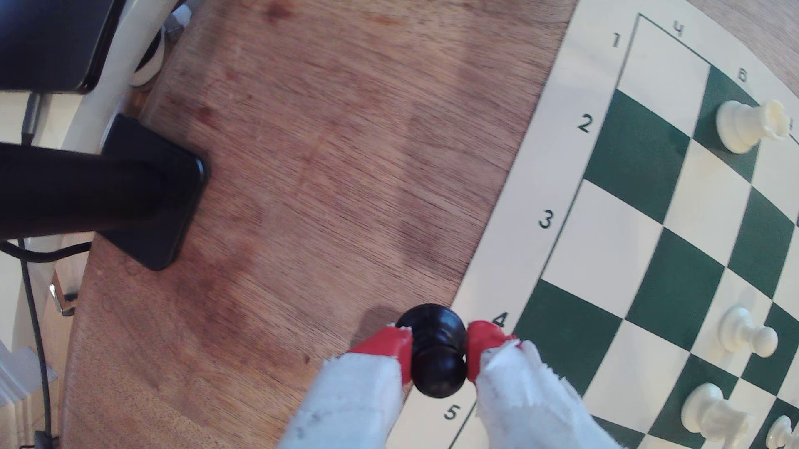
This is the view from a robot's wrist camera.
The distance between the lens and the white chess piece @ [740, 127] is 16 cm.
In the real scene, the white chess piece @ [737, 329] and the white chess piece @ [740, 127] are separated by 8 cm, point to point.
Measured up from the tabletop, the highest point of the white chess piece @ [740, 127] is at 3 cm.
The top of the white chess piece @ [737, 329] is 3 cm above the tabletop.
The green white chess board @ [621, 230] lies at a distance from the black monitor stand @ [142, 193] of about 16 cm.
